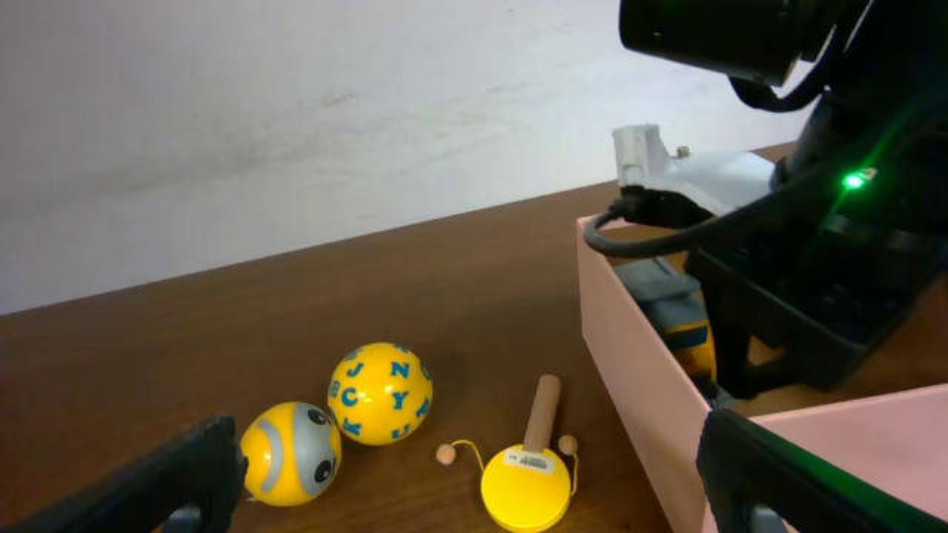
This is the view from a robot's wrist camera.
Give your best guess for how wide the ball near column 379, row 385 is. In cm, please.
Approximately 6.2cm.
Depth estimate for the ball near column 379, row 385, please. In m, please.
Approximately 0.281m.
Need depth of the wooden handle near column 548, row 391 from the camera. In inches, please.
Approximately 12.3in.
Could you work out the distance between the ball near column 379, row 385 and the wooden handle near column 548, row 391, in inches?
Approximately 4.3in.
